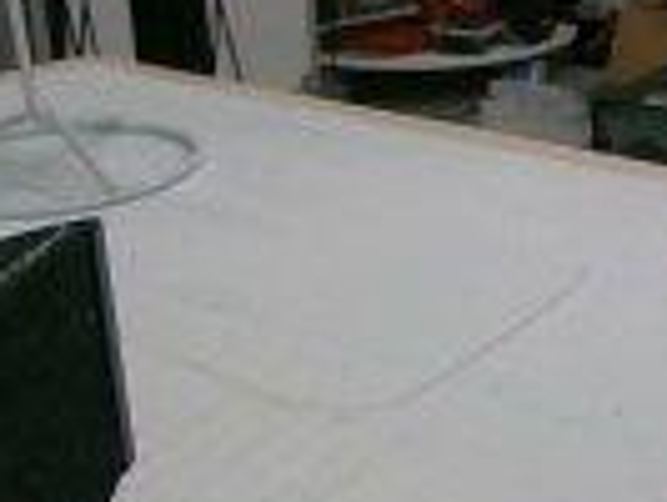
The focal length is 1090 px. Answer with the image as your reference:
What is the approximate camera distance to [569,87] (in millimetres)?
3253

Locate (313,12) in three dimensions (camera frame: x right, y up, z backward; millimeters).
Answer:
(-44, 660, -3050)

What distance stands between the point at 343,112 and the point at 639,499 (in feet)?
1.31

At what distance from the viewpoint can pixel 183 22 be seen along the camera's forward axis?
62.73 inches

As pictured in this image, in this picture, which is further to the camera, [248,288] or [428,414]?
[248,288]

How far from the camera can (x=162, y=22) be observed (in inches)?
62.52

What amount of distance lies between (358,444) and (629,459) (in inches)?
2.95

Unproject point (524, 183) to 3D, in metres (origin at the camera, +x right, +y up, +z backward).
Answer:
(0.089, 0.031, -0.498)

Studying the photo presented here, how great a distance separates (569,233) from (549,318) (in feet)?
0.26

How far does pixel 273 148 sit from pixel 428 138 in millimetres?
81

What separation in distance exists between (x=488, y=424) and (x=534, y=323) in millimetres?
67

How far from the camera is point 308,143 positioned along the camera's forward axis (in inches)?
22.92

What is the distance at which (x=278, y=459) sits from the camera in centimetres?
30.4

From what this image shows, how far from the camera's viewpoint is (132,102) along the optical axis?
26.69 inches

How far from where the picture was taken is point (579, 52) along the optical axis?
11.685ft

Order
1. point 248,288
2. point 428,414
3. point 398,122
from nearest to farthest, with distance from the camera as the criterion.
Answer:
point 428,414, point 248,288, point 398,122

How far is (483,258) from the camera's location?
42.3cm

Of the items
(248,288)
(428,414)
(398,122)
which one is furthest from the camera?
(398,122)

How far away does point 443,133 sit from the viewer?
581 mm

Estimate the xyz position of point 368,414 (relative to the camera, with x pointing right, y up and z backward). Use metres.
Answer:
(0.012, -0.047, -0.322)
